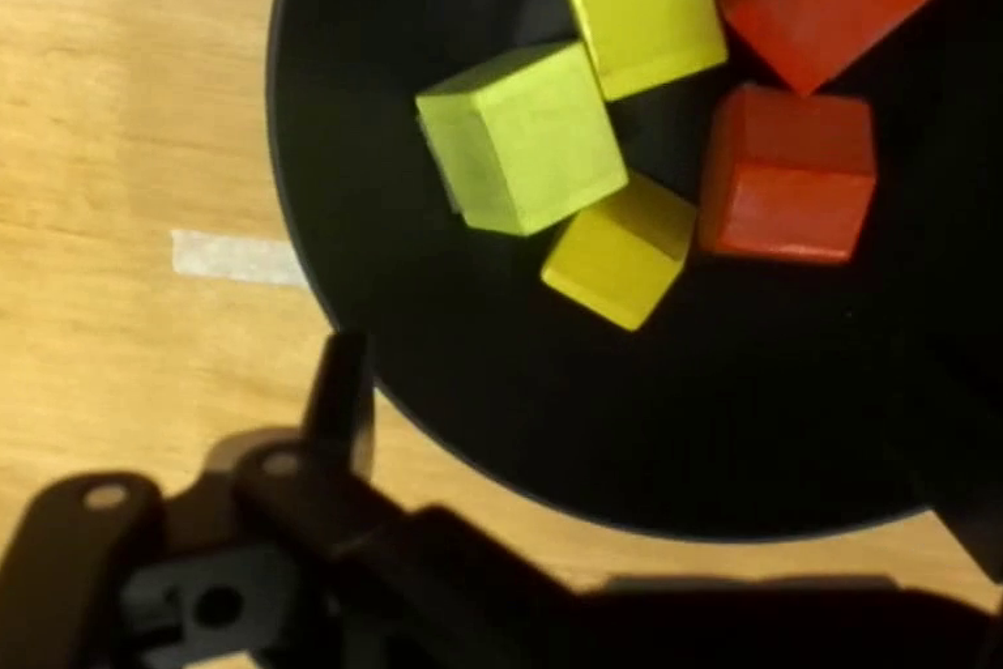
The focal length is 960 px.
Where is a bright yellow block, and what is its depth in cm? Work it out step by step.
Position in the image: (613, 267)
Opposite edges: (588, 307), (660, 186)
Span in the image = √((660 − 588)² + (307 − 186)²) = 141 px
Real span ≈ 3.5 cm
Depth = focal length × real span ÷ span in the image = 960 × 3.5 ÷ 141 = 23.8 cm
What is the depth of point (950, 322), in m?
0.214
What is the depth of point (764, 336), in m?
0.232
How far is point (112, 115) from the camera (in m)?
0.253
